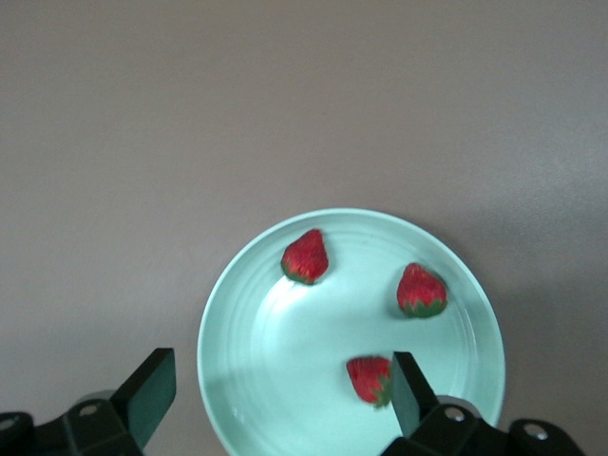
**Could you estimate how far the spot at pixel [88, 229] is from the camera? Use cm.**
30 cm

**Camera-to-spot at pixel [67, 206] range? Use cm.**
30 cm

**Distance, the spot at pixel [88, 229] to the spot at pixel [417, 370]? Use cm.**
28 cm

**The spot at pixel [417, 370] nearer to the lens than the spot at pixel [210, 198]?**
Yep

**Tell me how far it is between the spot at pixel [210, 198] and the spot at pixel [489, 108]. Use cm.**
22 cm

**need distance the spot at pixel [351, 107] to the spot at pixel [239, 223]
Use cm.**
12 cm

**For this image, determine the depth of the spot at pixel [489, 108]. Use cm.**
26 cm

